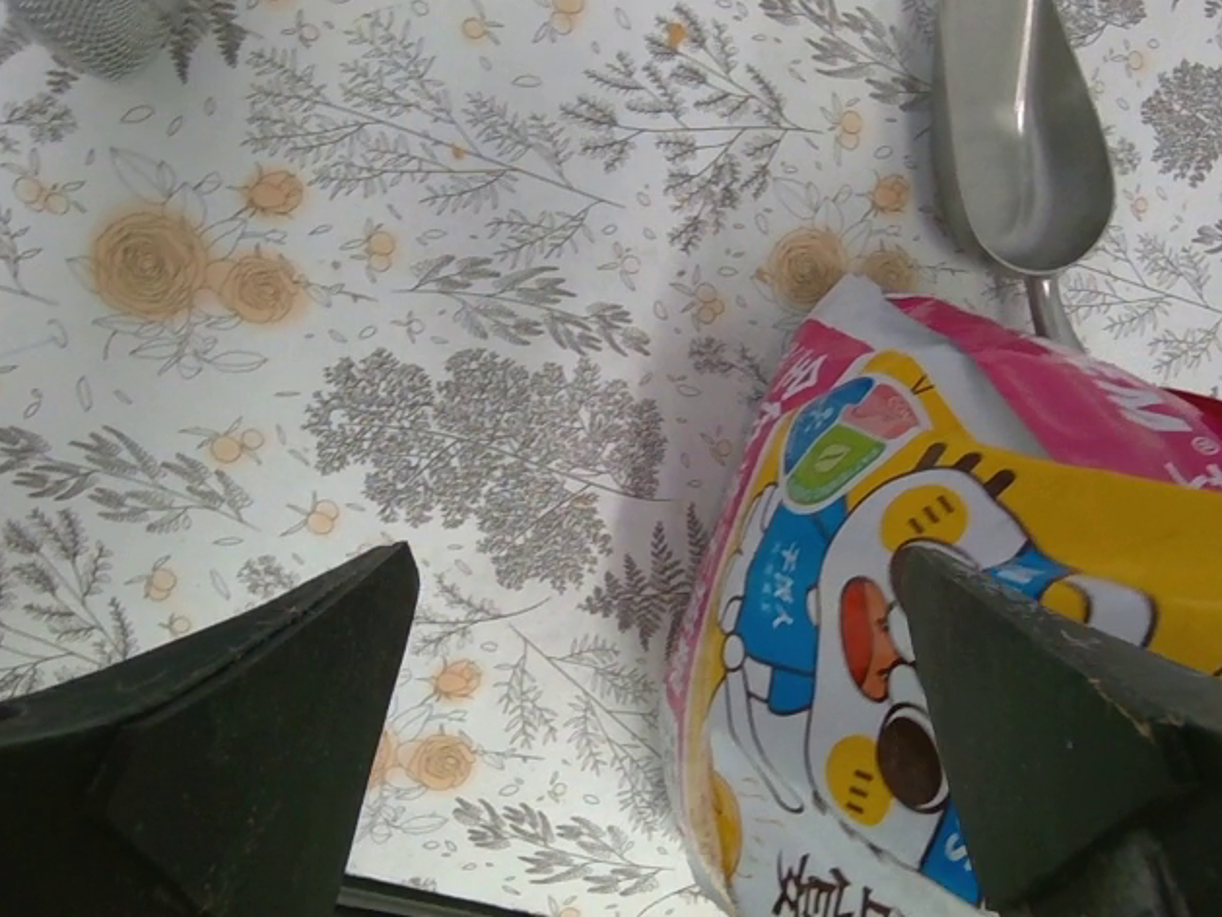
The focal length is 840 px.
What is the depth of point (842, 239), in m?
0.398
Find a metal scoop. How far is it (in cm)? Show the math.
Location: (1022, 158)
Edge pixels: (935, 167), (1110, 167)
Span in pixels = 1110 - 935 = 175 px
Physical span ≈ 8.5 cm
Distance from the camera = focal length · physical span / span in pixels = 840 · 8.5 / 175 = 40.8 cm
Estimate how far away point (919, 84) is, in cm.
39.8
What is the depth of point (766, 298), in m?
0.392
